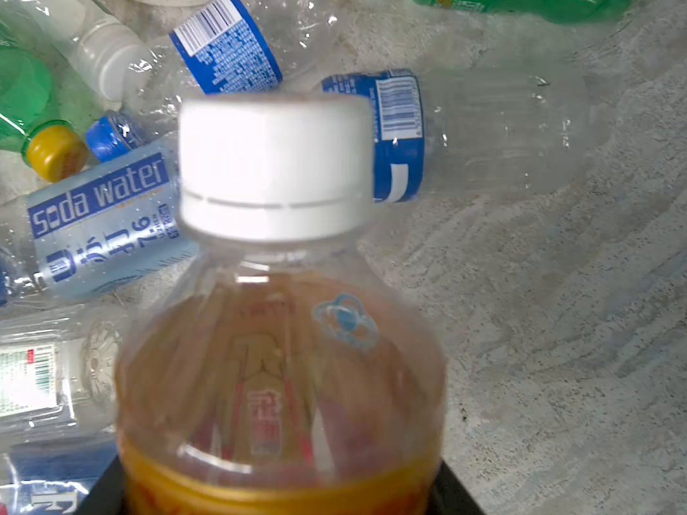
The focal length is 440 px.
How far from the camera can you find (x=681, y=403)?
259 millimetres

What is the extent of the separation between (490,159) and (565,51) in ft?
0.252

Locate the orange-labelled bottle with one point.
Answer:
(282, 396)

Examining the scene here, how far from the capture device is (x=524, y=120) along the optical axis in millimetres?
268

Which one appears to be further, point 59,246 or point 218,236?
point 59,246

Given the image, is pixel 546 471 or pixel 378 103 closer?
pixel 378 103

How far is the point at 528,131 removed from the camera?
0.268m

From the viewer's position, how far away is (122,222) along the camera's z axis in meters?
0.199

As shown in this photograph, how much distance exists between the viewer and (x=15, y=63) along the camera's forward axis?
21.4 cm

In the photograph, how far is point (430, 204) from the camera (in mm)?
263

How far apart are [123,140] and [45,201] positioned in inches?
1.98

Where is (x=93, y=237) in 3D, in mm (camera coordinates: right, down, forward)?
(-122, -9, 199)

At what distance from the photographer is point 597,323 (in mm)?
261

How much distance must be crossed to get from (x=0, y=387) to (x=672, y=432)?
32.6 cm

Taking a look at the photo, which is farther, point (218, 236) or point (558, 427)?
point (558, 427)

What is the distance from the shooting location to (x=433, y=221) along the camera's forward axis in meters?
0.262

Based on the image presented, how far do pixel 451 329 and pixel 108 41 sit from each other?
0.242 m

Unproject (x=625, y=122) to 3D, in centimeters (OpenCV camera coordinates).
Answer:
(15.6, -7.4, 27.0)
